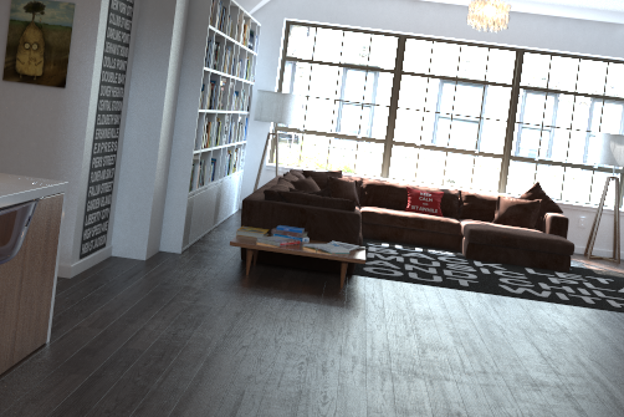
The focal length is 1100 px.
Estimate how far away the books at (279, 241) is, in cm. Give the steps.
Endpoints: (256, 240), (302, 242)
Physical span ≈ 38.0 cm
Apparent span = √((302 − 256)² + (242 − 240)²) = 46 px
Depth = focal length × physical span / apparent span = 1100 × 38.0 / 46 = 908.7 cm
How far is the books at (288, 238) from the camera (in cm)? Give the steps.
Endpoints: (272, 238), (309, 239)
Physical span ≈ 32.0 cm
Apparent span = √((309 − 272)² + (239 − 238)²) = 37 px
Depth = focal length × physical span / apparent span = 1100 × 32.0 / 37 = 951.4 cm
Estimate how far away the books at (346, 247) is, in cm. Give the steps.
Endpoints: (327, 243), (359, 248)
Physical span ≈ 28.0 cm
Apparent span = √((359 − 327)² + (248 − 243)²) = 32 px
Depth = focal length × physical span / apparent span = 1100 × 28.0 / 32 = 962.5 cm
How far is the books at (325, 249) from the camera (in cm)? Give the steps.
Endpoints: (305, 244), (352, 250)
Physical span ≈ 39.4 cm
Apparent span = √((352 − 305)² + (250 − 244)²) = 47 px
Depth = focal length × physical span / apparent span = 1100 × 39.4 / 47 = 922.1 cm
